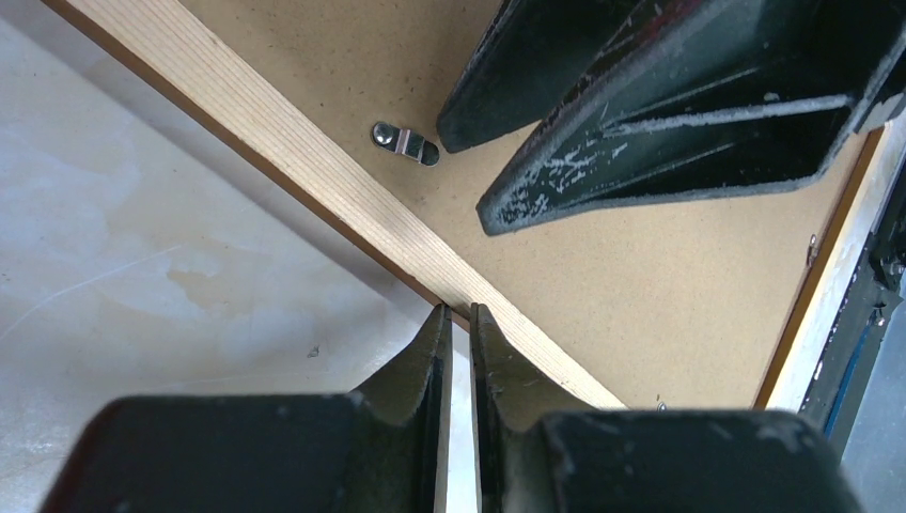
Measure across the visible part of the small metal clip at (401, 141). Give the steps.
Physical span ≈ 2.2 cm
Opposite edges: (372, 129), (438, 156)
Span in the image = √((438 - 372)² + (156 - 129)²) = 71 px
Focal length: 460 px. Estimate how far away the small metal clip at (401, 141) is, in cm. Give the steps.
Depth = focal length × physical span / span in the image = 460 × 2.2 / 71 = 14.3 cm
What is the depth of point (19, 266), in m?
0.103
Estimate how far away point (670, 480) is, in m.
0.034
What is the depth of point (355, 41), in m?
0.126
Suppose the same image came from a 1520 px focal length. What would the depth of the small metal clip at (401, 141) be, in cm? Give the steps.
Depth = focal length × physical span / span in the image = 1520 × 2.2 / 71 = 47.1 cm
